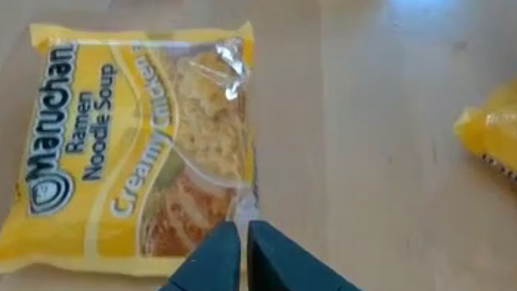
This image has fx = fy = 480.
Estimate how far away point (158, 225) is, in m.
0.20
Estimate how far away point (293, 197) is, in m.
0.24
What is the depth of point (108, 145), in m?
0.21
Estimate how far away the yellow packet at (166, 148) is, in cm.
21.7
